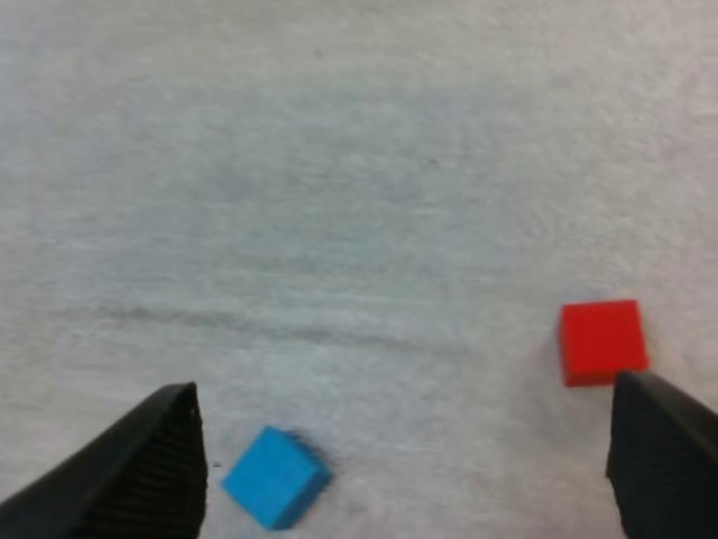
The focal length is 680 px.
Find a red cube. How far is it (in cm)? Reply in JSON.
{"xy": [603, 343], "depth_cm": 36.4}
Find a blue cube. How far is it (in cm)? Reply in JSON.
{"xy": [275, 477], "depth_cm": 37.2}
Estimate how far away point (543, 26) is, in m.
0.493
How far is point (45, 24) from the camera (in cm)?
58.8
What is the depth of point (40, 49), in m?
0.576
